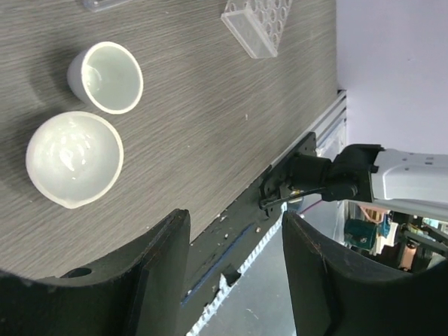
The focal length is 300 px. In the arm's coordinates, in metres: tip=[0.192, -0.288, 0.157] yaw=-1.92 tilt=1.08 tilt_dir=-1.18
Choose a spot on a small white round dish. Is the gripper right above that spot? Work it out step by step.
Small white round dish: at (74, 159)
Going straight down, the gripper lands at: (98, 178)
Offset right in the picture: about -0.013 m
Offset up in the picture: about 0.015 m
Picture right, in the arm's axes = (cos(yaw), sin(yaw)) = (cos(-1.92), sin(-1.92)) = (-0.342, -0.940)
Picture up, in the arm's axes = (-sin(yaw), cos(yaw)) = (0.940, -0.342)
Move = offset right * picture right + offset up * picture up = -0.013 * (-0.342, -0.940) + 0.015 * (0.940, -0.342) = (0.019, 0.007) m
Goal = tip + move = (0.192, -0.288) + (0.019, 0.007) = (0.211, -0.281) m
Length of the move = sqrt(0.019^2 + 0.007^2) = 0.02025 m
Lined up (within 0.02 m)? 0.02025 >= 0.02, so no
